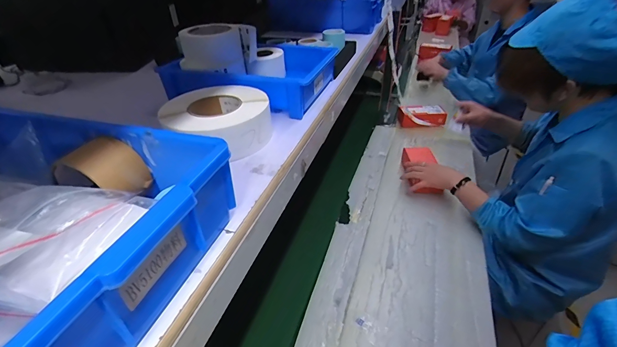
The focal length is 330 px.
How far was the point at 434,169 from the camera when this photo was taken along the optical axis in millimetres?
1015

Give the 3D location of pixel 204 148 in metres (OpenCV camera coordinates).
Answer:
(-0.102, -0.024, 0.319)

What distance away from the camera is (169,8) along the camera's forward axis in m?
1.000

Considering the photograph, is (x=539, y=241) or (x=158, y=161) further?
(x=539, y=241)

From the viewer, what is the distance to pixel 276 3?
3.654ft

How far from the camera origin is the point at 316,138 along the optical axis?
1.914 feet

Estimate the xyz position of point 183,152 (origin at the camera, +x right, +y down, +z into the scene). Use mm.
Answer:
(-126, -21, 329)

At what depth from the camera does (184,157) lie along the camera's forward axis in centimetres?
33.1

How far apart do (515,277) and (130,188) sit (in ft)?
3.431

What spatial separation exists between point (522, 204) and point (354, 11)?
0.723 metres

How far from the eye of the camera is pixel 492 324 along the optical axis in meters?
0.717

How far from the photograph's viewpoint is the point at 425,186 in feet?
3.336

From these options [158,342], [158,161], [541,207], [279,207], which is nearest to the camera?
[158,342]

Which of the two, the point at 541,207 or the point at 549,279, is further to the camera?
the point at 549,279

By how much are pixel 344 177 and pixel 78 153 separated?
0.872 m

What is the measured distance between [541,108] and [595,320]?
66.9 centimetres

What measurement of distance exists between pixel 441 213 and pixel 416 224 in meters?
0.090

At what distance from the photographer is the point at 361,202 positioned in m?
1.022

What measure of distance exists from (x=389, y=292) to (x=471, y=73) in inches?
60.69

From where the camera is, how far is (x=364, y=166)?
3.877 ft

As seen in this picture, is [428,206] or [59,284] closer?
[59,284]

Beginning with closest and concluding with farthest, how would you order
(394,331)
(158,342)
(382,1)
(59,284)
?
(59,284), (158,342), (394,331), (382,1)

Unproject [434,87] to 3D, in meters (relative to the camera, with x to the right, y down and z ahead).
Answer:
(0.690, -0.469, 1.791)
